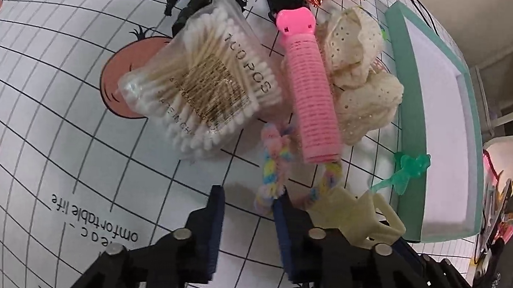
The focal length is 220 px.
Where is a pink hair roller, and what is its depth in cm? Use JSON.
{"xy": [296, 24], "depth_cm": 13.5}
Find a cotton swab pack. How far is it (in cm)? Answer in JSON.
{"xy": [213, 77], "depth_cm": 11.0}
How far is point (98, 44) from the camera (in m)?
0.130
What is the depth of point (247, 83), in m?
0.118
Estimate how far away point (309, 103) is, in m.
0.118
